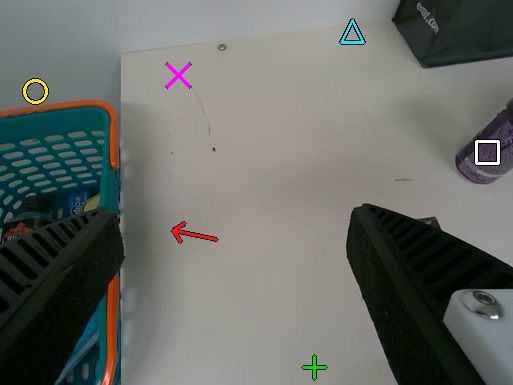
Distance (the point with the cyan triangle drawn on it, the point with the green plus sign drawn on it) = 51.9 centimetres
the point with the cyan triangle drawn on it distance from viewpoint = 54.0 centimetres
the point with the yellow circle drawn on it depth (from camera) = 54.8 centimetres
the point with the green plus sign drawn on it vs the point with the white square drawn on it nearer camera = the point with the green plus sign drawn on it
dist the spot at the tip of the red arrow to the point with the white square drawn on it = 38.5 centimetres
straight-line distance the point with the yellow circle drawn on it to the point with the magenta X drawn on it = 27.4 centimetres
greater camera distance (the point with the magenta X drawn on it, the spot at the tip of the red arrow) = the point with the magenta X drawn on it
